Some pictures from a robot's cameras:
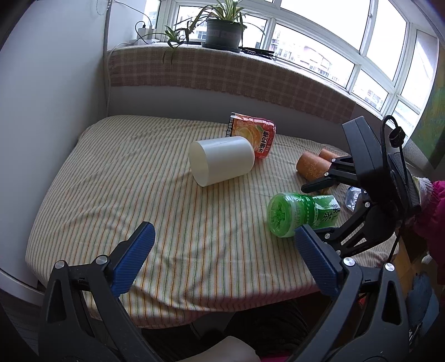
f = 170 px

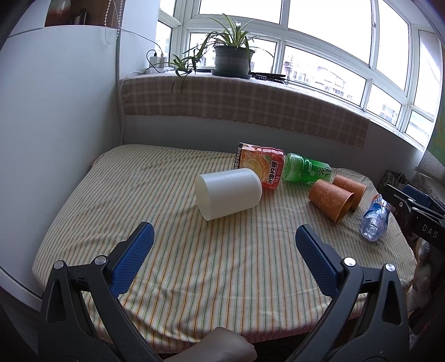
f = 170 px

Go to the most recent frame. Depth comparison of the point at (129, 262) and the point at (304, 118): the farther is the point at (304, 118).
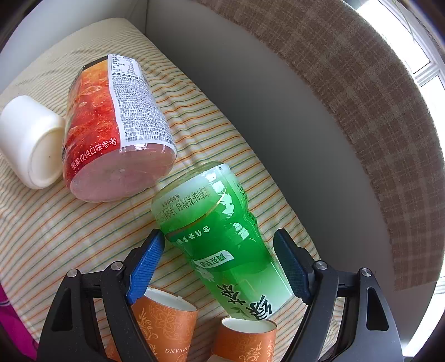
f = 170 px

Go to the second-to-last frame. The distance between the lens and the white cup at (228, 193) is 25 centimetres.
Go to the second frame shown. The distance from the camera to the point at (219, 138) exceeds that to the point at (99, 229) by 33 centimetres.
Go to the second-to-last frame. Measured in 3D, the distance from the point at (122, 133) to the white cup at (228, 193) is 52 centimetres.
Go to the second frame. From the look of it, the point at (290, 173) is 36 centimetres from the camera.
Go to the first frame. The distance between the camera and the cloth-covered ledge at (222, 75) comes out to 46 centimetres.
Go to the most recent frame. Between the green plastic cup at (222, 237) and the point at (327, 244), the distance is 31 centimetres.
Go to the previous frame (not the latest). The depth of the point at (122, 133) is 55 centimetres.
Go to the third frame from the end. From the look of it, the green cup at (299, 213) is 21 centimetres from the camera.
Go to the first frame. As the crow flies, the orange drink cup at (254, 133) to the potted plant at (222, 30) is 42 centimetres.
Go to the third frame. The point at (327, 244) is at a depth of 29 centimetres.
